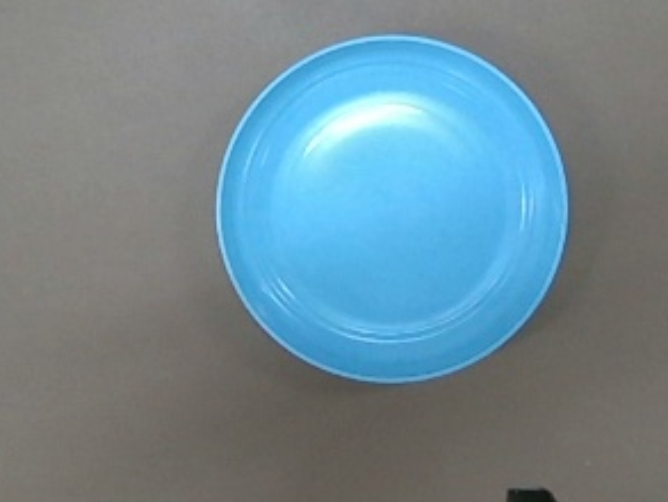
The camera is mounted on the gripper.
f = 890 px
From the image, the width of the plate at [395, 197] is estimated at 0.20 meters.
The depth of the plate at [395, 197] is 0.52 meters.
